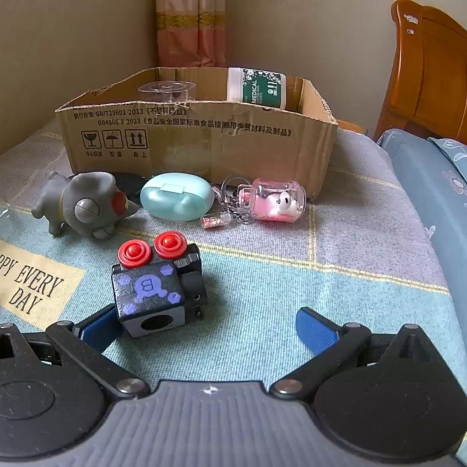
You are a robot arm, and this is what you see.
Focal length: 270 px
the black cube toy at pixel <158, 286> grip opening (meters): 0.047
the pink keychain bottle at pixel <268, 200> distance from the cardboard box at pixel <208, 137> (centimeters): 6.9
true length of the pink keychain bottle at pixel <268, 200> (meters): 0.051
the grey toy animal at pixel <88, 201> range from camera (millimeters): 161
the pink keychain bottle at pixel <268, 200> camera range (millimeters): 194
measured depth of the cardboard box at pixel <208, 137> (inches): 7.8
